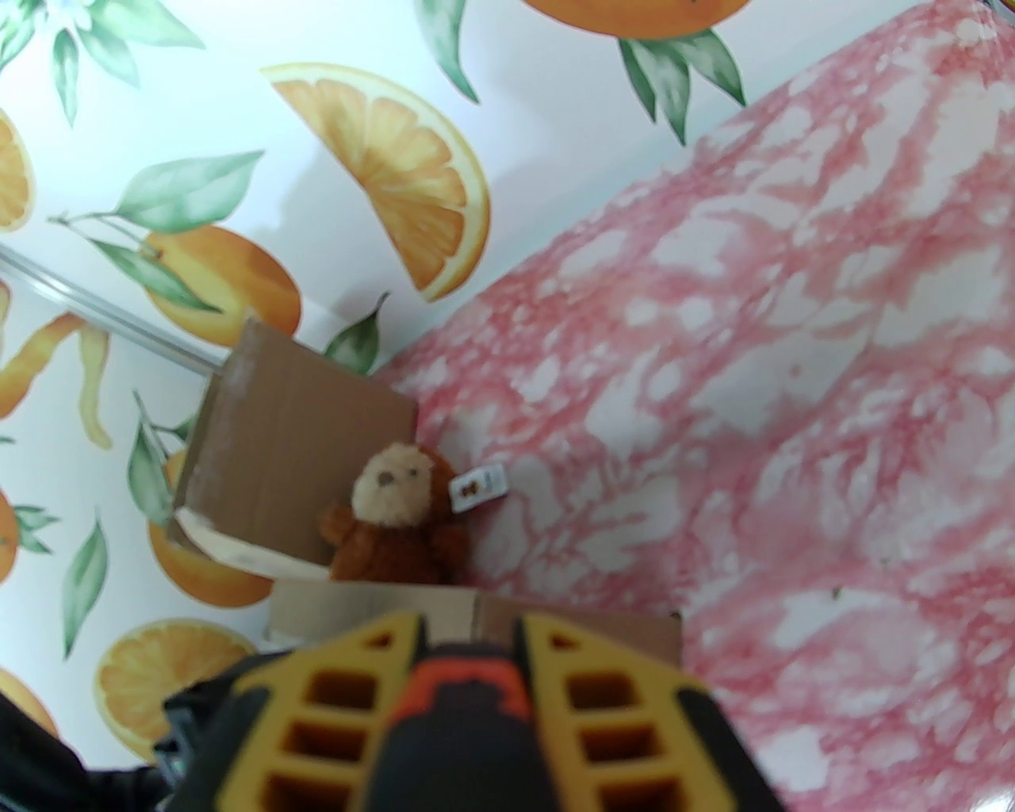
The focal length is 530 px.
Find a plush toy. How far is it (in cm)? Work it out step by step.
Location: (396, 531)
Edge pixels: (322, 513), (453, 513)
Size in the image = 453 − 322 = 131 px
True size ≈ 12.0 cm
Distance from the camera = focal length × true size / size in the image = 530 × 12.0 / 131 = 48.5 cm
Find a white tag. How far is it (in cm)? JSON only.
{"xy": [484, 483], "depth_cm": 46.6}
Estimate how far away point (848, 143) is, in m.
0.288
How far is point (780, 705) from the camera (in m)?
0.200
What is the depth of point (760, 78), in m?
0.375
